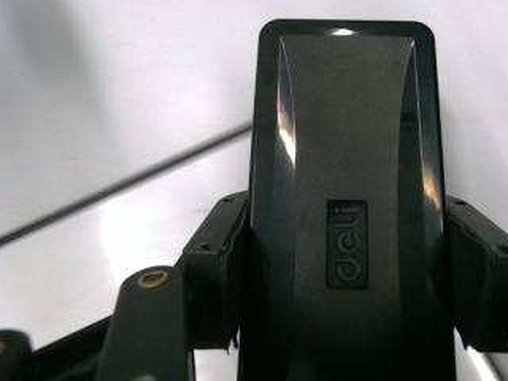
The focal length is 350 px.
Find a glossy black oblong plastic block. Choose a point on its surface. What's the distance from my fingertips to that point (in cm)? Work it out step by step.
Where the fingertips would meet: at (331, 210), depth ~ 11.2 cm
Glossy black oblong plastic block: at (345, 319), depth ~ 7.2 cm
Ahead = object depth - fingertip depth = 7.2 - 11.2 = -4.0 cm
Right of the fingertips ~ 0.0 cm
Down from the fingertips ~ 2.0 cm
Total distance = sqrt(ahead**2 + right**2 + down**2) = sqrt((-4.0)**2 + 0.0**2 + 2.0**2) = 4.5 cm
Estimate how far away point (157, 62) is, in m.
0.129
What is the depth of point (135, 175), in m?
0.118
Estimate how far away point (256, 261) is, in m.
0.075
